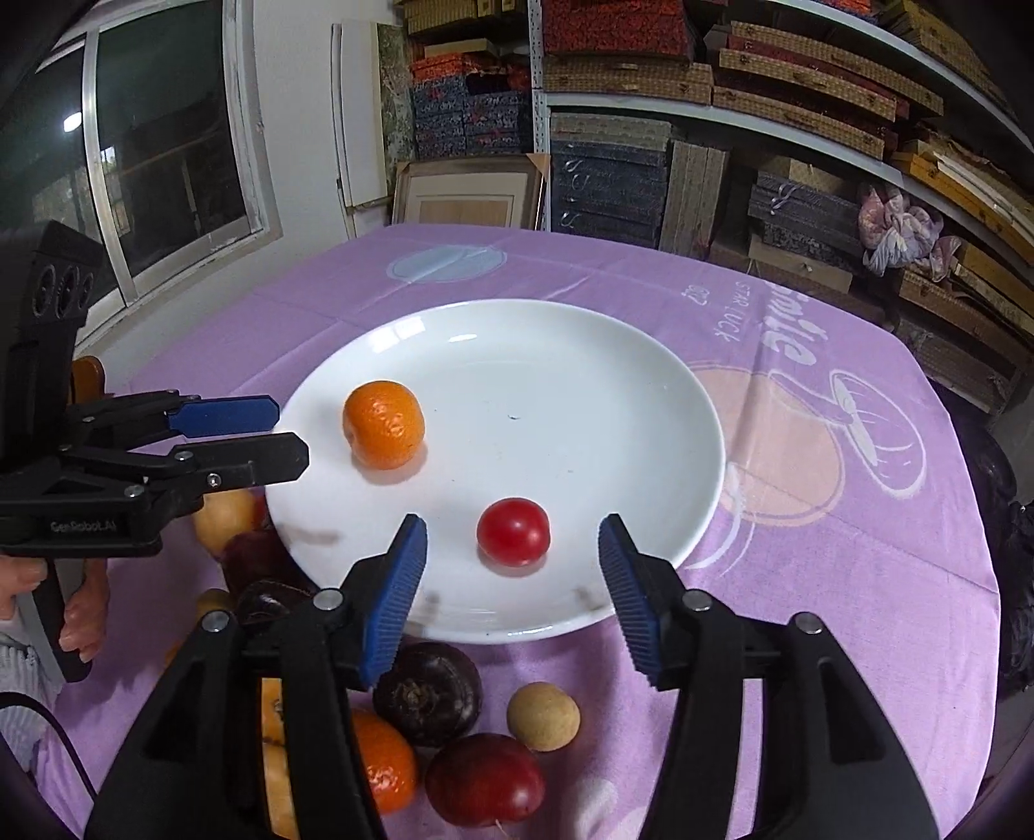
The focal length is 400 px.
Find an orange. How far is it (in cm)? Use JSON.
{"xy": [382, 418], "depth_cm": 19.5}
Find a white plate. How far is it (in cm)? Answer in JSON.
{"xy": [561, 406], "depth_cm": 26.0}
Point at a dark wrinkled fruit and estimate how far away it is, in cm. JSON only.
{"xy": [428, 695], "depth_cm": 12.0}
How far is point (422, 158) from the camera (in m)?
1.390
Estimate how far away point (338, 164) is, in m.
1.172
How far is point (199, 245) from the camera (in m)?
0.941
